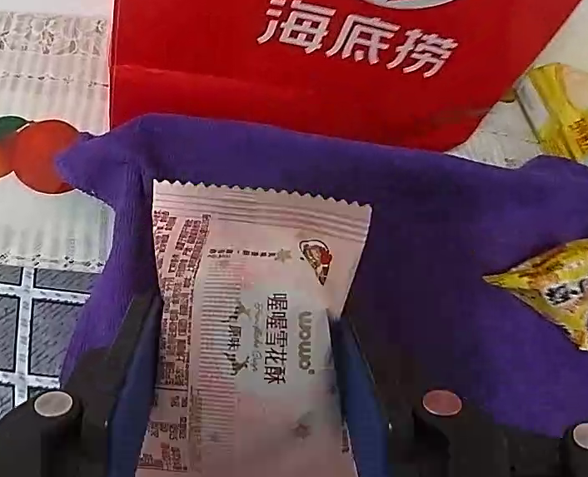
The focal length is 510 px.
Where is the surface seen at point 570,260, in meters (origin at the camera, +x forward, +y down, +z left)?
(0.251, 0.016, -0.152)

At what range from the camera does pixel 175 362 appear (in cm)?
11.3

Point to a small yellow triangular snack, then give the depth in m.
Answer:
[559, 290], 0.258 m

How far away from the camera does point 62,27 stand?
28.7 centimetres

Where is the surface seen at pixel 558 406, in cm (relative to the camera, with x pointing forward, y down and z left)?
(26.2, 10.2, -15.6)

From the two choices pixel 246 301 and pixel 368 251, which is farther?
pixel 368 251

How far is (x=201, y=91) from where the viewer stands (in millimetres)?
242

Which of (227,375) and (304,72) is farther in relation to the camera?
(304,72)

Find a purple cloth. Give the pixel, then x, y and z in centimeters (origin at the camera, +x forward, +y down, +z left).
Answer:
(471, 265), at (28.7, 1.7, -10.4)

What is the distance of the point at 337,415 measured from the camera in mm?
113

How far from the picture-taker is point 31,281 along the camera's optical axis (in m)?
0.204

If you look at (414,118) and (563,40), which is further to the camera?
(563,40)

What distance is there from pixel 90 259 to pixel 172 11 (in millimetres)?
118

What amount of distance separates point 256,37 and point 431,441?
19.2cm

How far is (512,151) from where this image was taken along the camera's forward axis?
1.224ft

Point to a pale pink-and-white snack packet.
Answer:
[251,340]

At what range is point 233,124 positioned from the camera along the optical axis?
24.1 cm

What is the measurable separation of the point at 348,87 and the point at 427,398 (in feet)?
0.650

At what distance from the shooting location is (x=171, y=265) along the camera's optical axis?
4.63 inches

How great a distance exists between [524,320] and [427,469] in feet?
0.792
